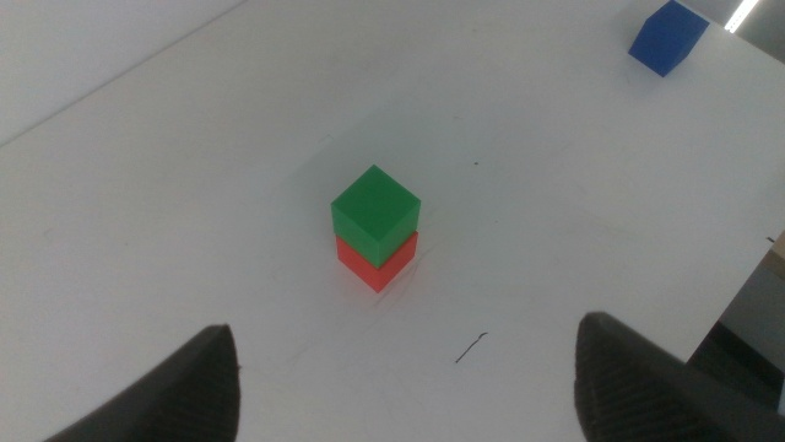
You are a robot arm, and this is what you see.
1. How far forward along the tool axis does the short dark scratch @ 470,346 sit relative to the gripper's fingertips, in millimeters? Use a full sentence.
In the gripper's forward direction, the gap from the tips to the short dark scratch @ 470,346 measures 308 mm.
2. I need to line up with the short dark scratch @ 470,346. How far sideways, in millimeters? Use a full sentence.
I need to move sideways to line up with the short dark scratch @ 470,346, and the move is 64 mm to the right.
